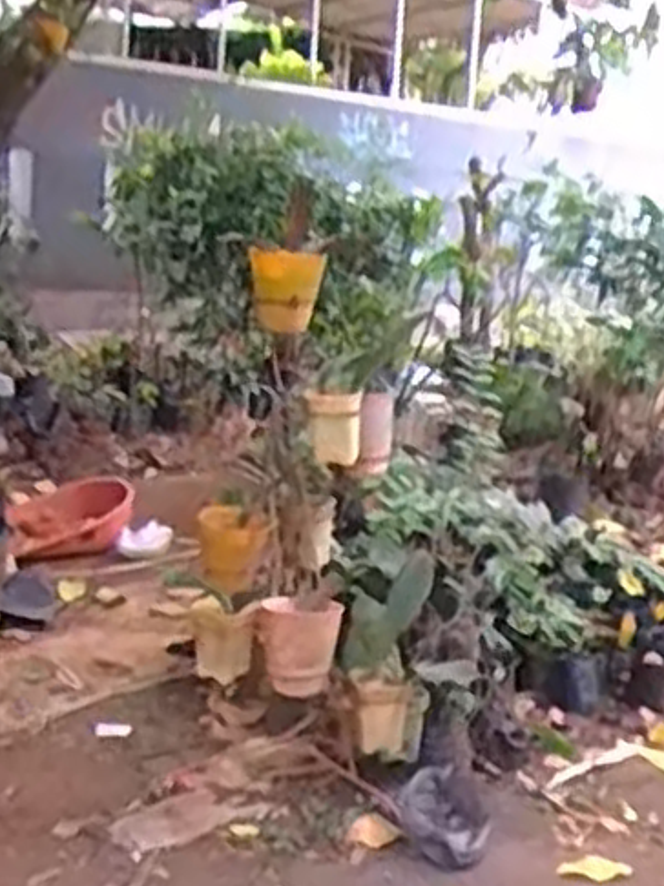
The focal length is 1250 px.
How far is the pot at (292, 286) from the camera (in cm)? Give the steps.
Endpoints: (287, 249), (287, 336)
Real size ≈ 11.8 cm
Size in pixels = 336 - 249 = 87 px
Depth = focal length · real size / size in pixels = 1250 · 11.8 / 87 = 169.5 cm
